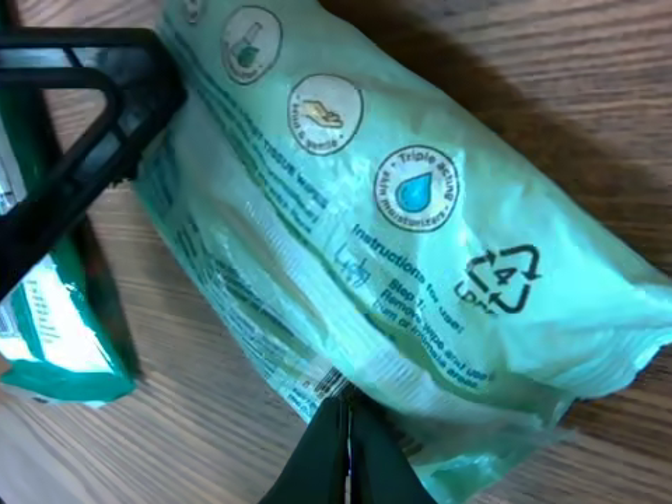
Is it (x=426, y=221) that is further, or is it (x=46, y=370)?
(x=46, y=370)

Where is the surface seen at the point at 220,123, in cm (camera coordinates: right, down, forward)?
(-2.1, -2.4, 8.4)

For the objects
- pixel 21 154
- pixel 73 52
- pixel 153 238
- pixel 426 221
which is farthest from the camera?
pixel 21 154

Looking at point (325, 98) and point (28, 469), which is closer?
point (325, 98)

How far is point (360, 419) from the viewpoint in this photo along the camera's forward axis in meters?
0.080

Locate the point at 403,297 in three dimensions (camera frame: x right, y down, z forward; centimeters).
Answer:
(1.1, 0.7, 7.1)

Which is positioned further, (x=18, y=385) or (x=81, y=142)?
(x=18, y=385)

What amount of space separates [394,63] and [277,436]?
121mm

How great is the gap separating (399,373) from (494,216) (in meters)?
0.031

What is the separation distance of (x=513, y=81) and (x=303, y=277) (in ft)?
0.161

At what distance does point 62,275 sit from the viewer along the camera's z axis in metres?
0.184

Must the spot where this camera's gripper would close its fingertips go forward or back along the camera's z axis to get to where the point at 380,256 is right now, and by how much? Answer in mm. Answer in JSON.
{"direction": "back", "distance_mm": 24}

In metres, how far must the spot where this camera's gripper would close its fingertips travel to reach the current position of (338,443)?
0.024

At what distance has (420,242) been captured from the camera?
0.219 feet

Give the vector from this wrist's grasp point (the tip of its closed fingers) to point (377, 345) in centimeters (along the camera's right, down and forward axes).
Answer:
(0.4, -1.9, -2.0)

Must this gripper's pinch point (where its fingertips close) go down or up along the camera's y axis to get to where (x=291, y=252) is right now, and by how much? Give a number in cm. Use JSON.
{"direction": "up", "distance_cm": 3.4}

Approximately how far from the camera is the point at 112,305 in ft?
0.643

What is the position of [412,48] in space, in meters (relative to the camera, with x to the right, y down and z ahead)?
(0.014, -0.038, 0.084)

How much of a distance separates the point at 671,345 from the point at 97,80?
11.3 centimetres

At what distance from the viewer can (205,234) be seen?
0.096 m

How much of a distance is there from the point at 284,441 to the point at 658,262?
0.118 metres

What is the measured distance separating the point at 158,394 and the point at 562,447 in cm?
16.1

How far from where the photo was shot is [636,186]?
2.69 inches

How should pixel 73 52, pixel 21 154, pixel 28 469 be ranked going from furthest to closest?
1. pixel 28 469
2. pixel 21 154
3. pixel 73 52

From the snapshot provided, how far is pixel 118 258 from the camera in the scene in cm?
18.0

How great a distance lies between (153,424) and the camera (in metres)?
0.206

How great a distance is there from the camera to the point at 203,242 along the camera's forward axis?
0.097m
